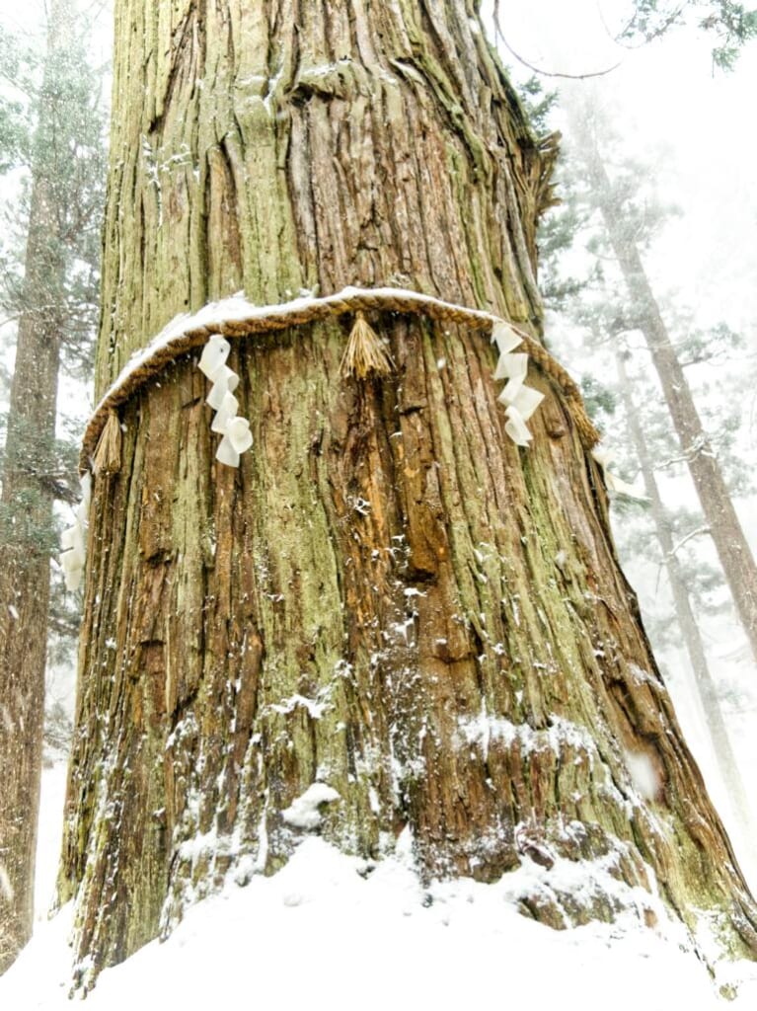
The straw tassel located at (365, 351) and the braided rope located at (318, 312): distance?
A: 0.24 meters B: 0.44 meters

A: 0.24 meters

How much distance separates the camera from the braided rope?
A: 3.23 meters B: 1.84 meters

A: 3.23 meters

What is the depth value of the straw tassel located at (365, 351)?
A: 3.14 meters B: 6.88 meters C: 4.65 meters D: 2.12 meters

A: 3.14 meters

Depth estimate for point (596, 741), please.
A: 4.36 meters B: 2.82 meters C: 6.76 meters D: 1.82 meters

B: 2.82 meters

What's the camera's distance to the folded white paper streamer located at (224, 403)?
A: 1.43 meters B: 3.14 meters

B: 3.14 meters

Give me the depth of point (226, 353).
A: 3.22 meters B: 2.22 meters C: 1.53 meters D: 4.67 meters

A: 3.22 meters

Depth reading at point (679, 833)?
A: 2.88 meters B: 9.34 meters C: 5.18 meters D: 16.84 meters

A: 2.88 meters

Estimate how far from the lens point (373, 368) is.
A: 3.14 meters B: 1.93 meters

A: 3.14 meters

